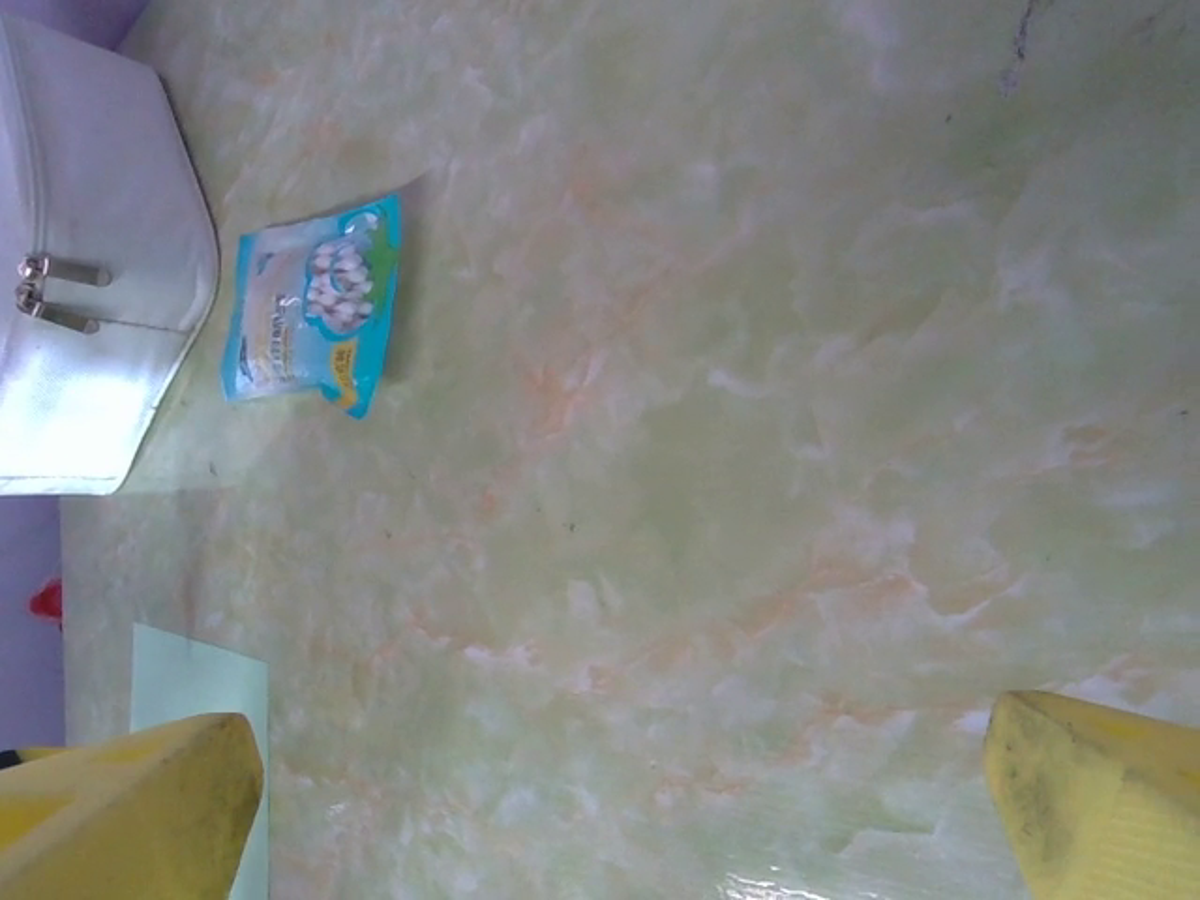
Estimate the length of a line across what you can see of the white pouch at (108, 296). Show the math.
True size ≈ 29.2 cm
Opposite edges: (108, 53), (108, 492)
Size in the image = 492 - 53 = 439 px
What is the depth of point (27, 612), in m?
0.651
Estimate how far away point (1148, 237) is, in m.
0.150
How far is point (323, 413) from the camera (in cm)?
35.3
